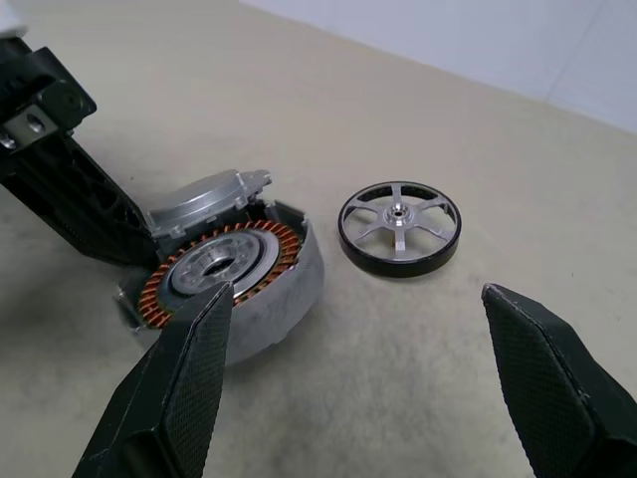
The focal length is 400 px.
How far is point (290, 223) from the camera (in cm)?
19.3
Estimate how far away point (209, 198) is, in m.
0.19
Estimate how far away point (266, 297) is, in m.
0.15
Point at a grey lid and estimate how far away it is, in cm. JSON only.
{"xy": [200, 201], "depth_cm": 18.9}
